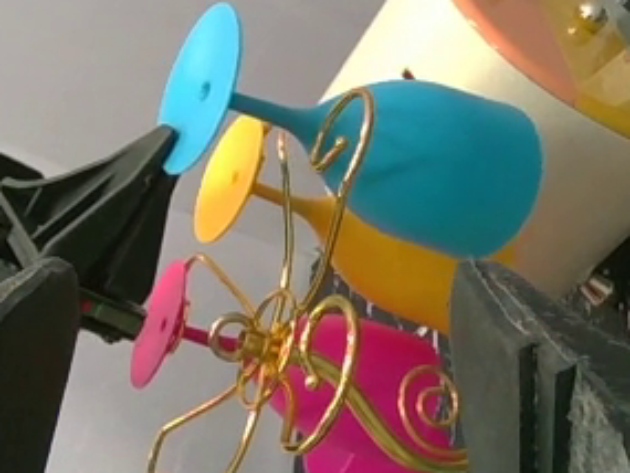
Is point (x=14, y=387) or is point (x=604, y=394) the farther one from the camera? Answer in JSON.
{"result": "point (x=14, y=387)"}
how far is it point (x=604, y=394) to point (x=133, y=120)
In mm, please. Roughly is fine. Answer in JSON.
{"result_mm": 978}
In this image, is point (x=474, y=381) over 200 millimetres away from the camera? Answer in JSON.
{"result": false}
Point (x=540, y=226) closer than 1000 millimetres to the lens? Answer in JSON.
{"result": true}
What's the z-distance of point (x=217, y=182) from the camera? In mm, please. Roughly is fine. Answer in JSON.
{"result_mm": 478}
